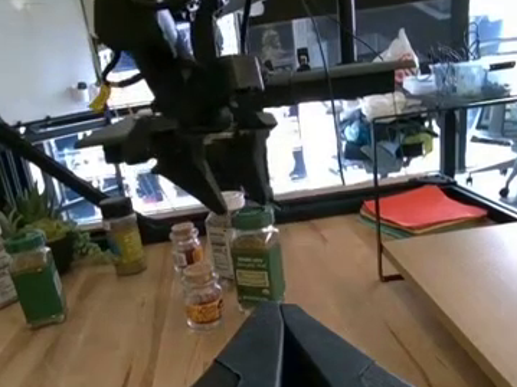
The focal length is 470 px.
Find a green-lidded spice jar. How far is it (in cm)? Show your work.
Position in the image: (258, 271)
Opposite edges: (232, 260), (282, 254)
Span in pixels = √((282 − 232)² + (260 − 254)²) = 50 px
Actual span ≈ 5.3 cm
Distance = focal length × actual span / span in pixels = 470 × 5.3 / 50 = 49.8 cm
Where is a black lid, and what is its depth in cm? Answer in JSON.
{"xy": [117, 209], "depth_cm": 65.4}
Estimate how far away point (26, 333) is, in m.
0.54
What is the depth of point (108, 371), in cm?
43.6
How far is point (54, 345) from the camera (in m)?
0.50
